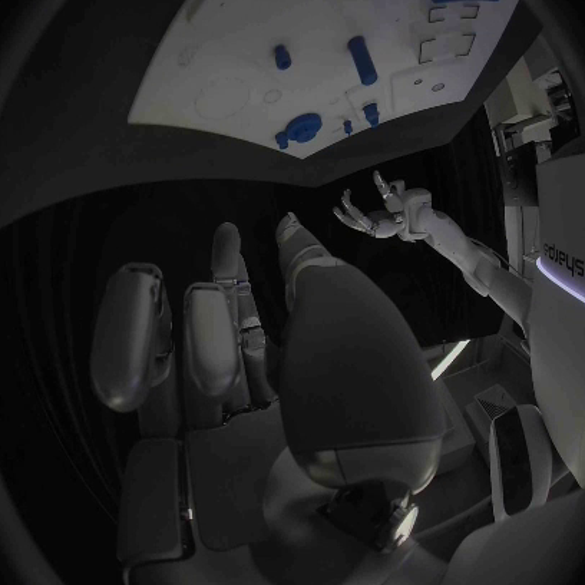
At what distance from the camera does the point at column 301, row 92 appear in centimeters? Round it.
Answer: Around 19 centimetres
Find the depth of the point at column 306, row 109. Measure in centimeters. Round it.
Answer: Around 23 centimetres
How far off is the point at column 271, row 162 from whoever took this picture in centimeters? Round it.
Answer: Around 41 centimetres
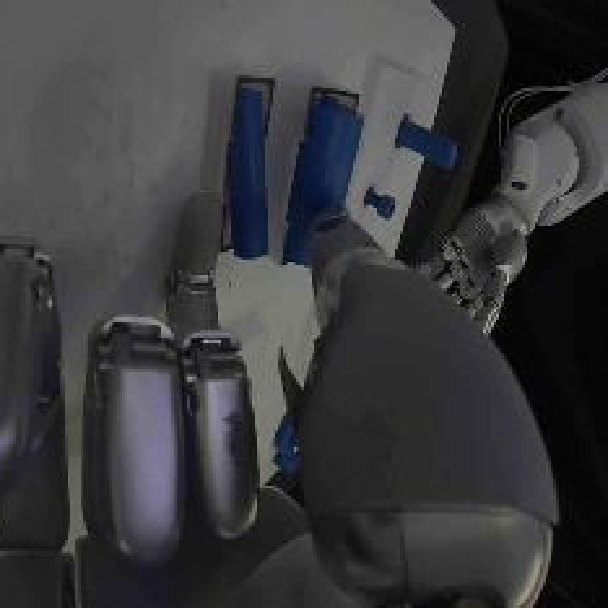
At what distance from the camera does the bar at column 248, row 164 appear in centimeters? Round it.
Answer: Around 12 centimetres
Find the depth of the point at column 229, row 110. Measure in centimeters. Round it.
Answer: Around 13 centimetres
How far off is the point at column 479, row 58 from whoever took this picture in centimeters? Round it.
Answer: Around 39 centimetres
